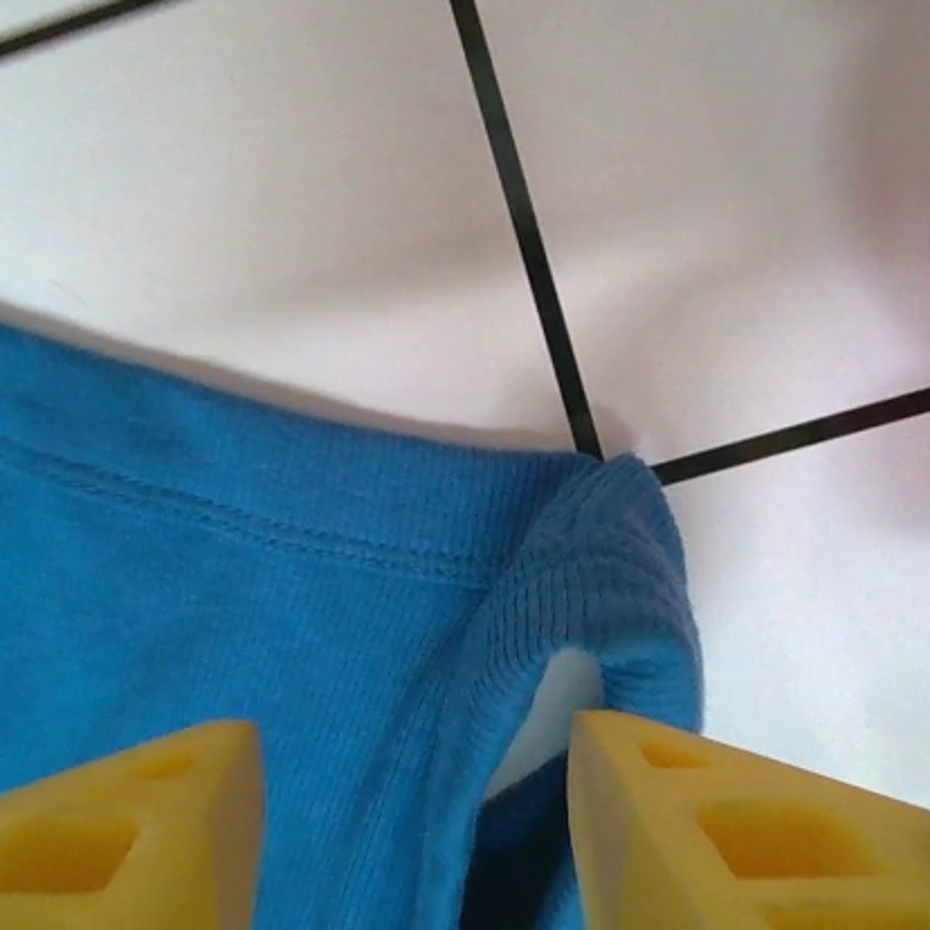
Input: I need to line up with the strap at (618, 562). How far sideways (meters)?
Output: Maybe 0.031 m to the right.
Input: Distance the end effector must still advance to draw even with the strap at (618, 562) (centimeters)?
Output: 4.1 cm from the fingertips.
